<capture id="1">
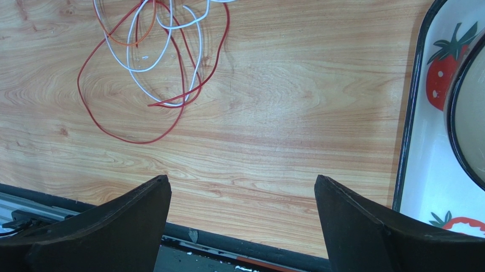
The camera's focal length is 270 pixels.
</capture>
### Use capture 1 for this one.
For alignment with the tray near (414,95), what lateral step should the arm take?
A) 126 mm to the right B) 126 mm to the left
A)

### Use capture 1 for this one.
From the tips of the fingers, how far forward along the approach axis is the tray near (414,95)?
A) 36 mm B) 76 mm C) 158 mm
B)

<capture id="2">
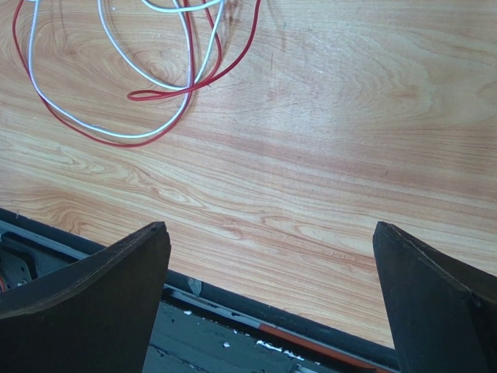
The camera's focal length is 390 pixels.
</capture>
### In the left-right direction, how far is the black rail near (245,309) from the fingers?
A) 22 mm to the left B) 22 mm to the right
A)

